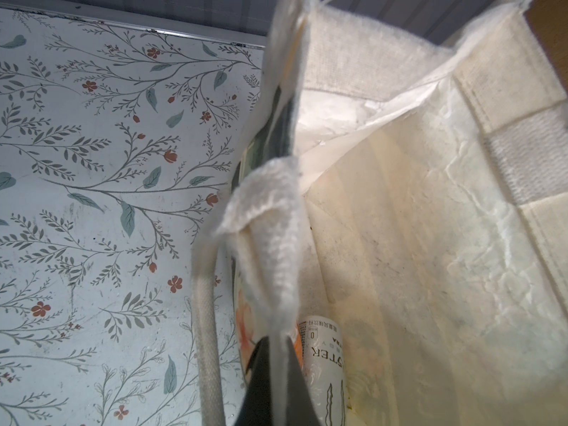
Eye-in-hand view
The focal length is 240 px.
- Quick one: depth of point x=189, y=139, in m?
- About 0.316 meters from the camera.
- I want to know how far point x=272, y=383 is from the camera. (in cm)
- About 6.9 centimeters.
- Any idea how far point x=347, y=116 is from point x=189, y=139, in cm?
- 26.4 centimeters or so.
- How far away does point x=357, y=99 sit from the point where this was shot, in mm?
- It's about 102 millimeters away.
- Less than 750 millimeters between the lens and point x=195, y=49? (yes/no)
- Yes.
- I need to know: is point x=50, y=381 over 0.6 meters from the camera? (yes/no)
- No.
